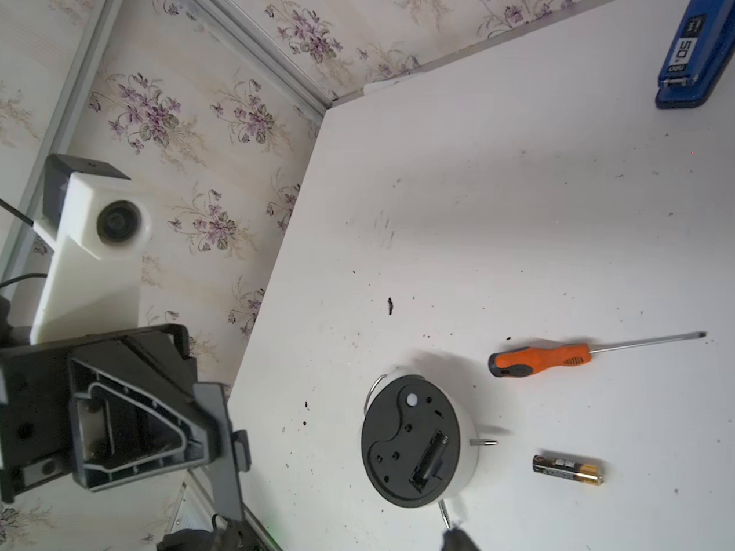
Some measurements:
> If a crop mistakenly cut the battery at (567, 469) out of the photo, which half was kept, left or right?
Left.
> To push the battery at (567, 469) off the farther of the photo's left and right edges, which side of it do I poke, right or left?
Right.
